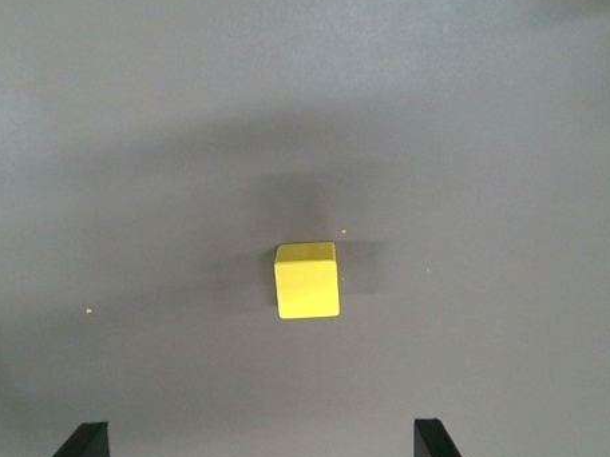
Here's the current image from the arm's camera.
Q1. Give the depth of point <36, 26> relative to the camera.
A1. 410 millimetres

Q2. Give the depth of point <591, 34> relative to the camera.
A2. 403 millimetres

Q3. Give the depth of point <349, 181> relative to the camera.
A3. 441 millimetres

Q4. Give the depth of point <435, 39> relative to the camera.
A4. 406 millimetres

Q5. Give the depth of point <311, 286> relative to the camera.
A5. 420 millimetres

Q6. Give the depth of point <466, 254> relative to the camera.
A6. 456 millimetres

